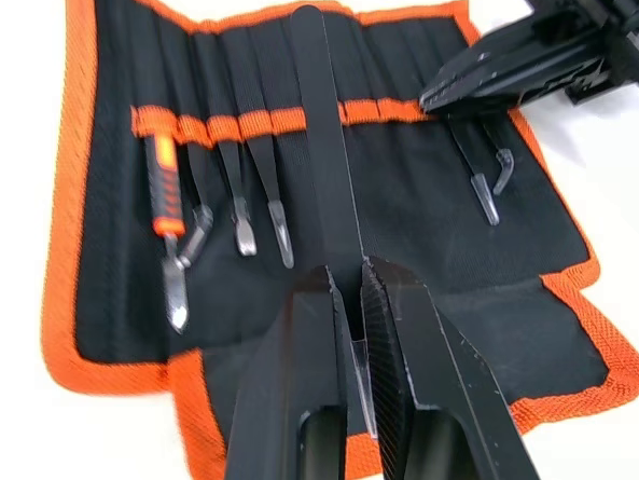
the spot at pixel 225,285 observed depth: 15.2 centimetres
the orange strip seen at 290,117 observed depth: 18.5 centimetres
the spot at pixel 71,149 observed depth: 15.3 centimetres
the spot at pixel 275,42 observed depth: 19.9 centimetres
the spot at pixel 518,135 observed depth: 20.2 centimetres
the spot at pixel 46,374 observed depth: 13.5 centimetres
